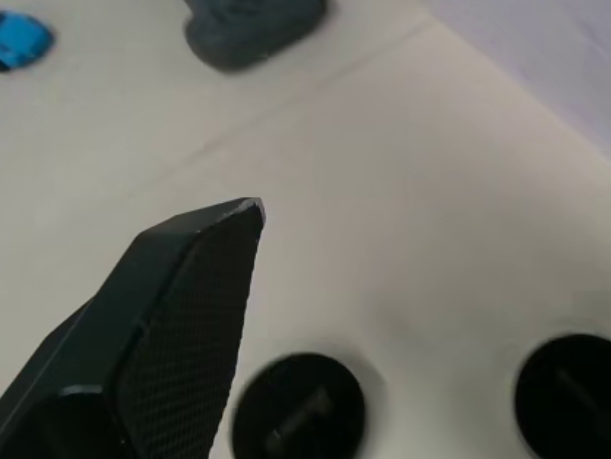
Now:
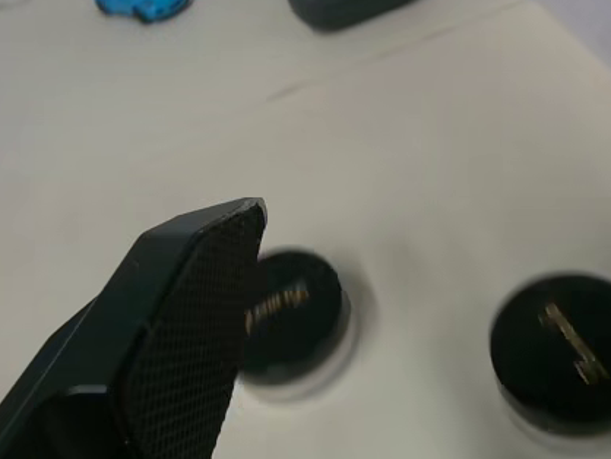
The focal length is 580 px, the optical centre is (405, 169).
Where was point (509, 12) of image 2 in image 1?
[422, 36]
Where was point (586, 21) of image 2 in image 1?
[508, 52]
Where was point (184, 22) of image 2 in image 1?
[54, 67]
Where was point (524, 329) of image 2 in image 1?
[540, 399]
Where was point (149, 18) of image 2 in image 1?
[8, 65]
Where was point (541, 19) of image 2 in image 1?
[456, 43]
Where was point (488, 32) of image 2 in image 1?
[408, 61]
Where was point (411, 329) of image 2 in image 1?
[423, 403]
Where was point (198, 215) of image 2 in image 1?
on the gripper
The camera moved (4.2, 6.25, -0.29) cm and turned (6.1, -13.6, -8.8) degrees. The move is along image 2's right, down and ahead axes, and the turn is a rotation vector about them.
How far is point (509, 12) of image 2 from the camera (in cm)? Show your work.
Match in image 1: (422, 36)
Lens distortion: small
Corrected for the turn = (422, 36) rotated by (-6.1, 13.6, 8.8) degrees = (578, 111)
Parallax in y = 111 − 12 = 99 px
Pixels from centre = 111 − 169 = -58 px
Depth = (focal length × move down − pixels from centre × move ahead) / parallax = (580 × 6.25 − (-58) × (-0.29)) / 99 = (3625 − 16.82) / 99 = 3608.18 / 99 = 36.4 cm
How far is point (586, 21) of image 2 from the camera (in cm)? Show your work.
Match in image 1: (508, 52)
Lens distortion: small
Corrected for the turn = (508, 52) rotated by (-6.1, 13.6, 8.8) degrees = (670, 138)
Parallax in y = 138 − 21 = 117 px
Pixels from centre = 138 − 169 = -31 px
Depth = (focal length × move down − pixels from centre × move ahead) / parallax = (580 × 6.25 − (-31) × (-0.29)) / 117 = (3625 − 8.99) / 117 = 3616.01 / 117 = 30.9 cm
